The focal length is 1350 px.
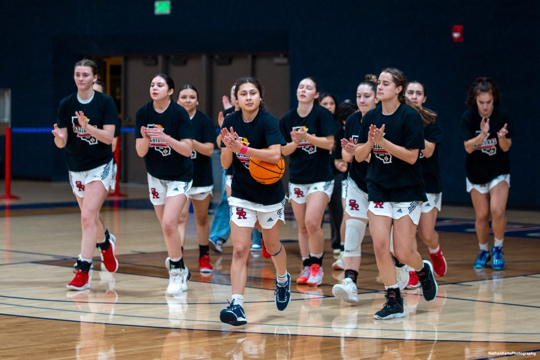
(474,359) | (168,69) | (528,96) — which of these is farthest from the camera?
(168,69)

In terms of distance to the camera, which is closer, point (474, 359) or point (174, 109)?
point (474, 359)

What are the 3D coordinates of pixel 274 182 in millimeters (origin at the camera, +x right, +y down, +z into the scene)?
(31, 15, 9941)

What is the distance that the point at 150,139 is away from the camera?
39.4 feet

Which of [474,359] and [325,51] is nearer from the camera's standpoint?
[474,359]

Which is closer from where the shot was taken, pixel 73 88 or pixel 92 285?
pixel 92 285

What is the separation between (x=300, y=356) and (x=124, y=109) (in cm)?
2558

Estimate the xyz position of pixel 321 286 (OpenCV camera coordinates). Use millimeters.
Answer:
(489, 1005, 12720)

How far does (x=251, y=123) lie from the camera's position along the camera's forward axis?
1010 centimetres

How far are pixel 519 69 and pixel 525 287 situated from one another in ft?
40.6

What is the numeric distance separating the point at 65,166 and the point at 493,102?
21913 millimetres

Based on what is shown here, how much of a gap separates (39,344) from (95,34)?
80.0 ft

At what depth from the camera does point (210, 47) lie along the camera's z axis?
30.5 m

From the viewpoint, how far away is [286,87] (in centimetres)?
2957

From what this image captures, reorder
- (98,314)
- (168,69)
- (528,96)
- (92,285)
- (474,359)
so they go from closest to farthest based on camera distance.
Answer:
(474,359) → (98,314) → (92,285) → (528,96) → (168,69)

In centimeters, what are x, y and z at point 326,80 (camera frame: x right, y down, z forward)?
(115, -204, 2783)

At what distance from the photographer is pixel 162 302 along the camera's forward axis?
36.9 ft

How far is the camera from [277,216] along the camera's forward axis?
10.2m

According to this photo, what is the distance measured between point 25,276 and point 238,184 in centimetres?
392

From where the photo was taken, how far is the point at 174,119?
12.2 m

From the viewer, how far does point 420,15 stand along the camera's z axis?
25.9 m

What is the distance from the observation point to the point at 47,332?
937 centimetres

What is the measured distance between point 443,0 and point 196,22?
22.7 feet
